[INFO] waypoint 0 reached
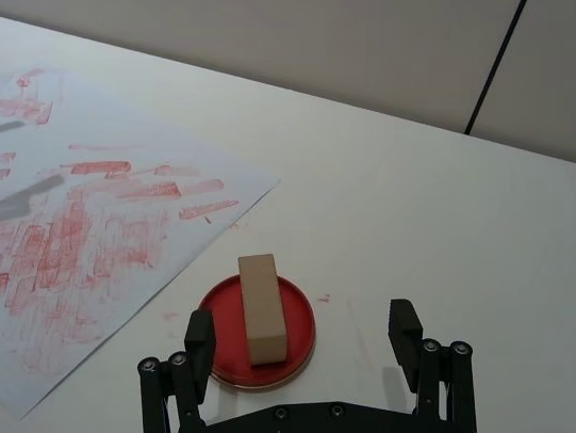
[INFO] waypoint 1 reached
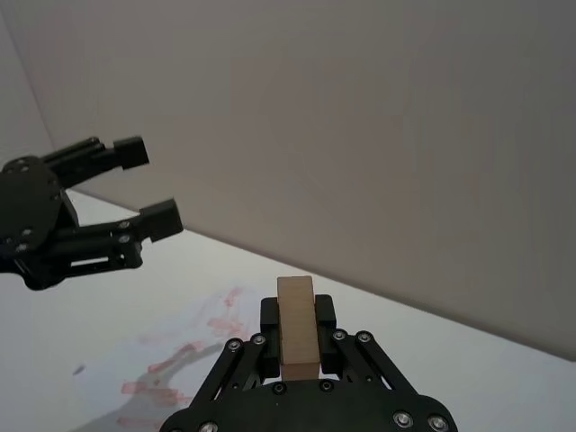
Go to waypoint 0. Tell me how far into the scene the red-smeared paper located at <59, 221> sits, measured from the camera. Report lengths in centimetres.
Approximately 27.2 cm.
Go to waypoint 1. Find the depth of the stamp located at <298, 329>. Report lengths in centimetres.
Approximately 15.3 cm.
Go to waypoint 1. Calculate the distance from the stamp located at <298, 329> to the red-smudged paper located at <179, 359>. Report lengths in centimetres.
Approximately 24.1 cm.
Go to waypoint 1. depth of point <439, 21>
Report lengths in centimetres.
Approximately 30.8 cm.
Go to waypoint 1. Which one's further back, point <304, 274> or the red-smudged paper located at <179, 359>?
Point <304, 274>.
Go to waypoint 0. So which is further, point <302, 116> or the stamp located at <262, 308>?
Point <302, 116>.
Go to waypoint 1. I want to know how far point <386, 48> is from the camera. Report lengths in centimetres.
Approximately 33.9 cm.
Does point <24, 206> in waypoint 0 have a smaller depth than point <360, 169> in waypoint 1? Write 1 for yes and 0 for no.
1
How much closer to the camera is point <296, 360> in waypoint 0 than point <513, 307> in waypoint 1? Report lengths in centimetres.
14.8 cm.
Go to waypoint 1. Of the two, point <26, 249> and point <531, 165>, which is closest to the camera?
Point <26, 249>.
